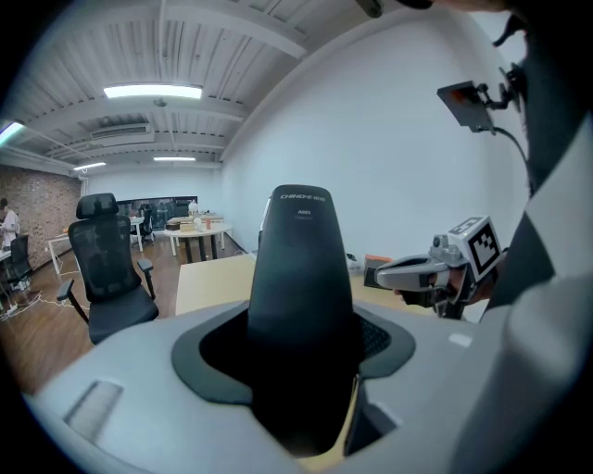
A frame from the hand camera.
Give me the depth of the handset at (352, 258). Round it.
81 centimetres

Give me the depth of the spot at (318, 169). Round it.
108 centimetres

Give me the depth of the spot at (343, 216). Round it.
95 centimetres

Give me the depth of the spot at (304, 176). Round it.
121 centimetres

Give me the depth of the spot at (213, 157). Round it.
429 centimetres

